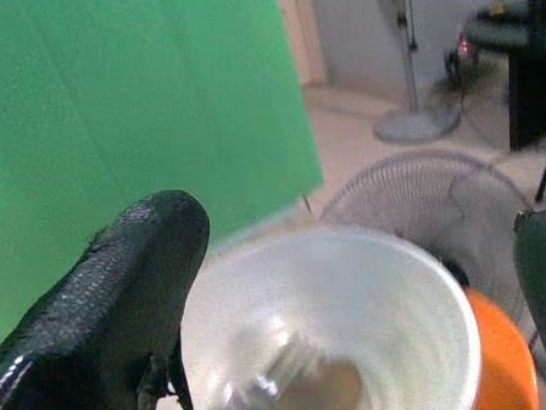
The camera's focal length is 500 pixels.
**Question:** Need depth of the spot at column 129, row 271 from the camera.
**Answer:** I'd estimate 7.1 cm.

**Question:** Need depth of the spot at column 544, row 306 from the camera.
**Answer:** I'd estimate 8.7 cm.

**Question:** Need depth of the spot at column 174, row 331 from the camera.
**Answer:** I'd estimate 8.6 cm.

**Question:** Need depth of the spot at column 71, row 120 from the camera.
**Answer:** I'd estimate 35.5 cm.

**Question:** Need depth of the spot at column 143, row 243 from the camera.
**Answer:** I'd estimate 7.6 cm.

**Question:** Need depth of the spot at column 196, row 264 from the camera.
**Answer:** I'd estimate 9.9 cm.

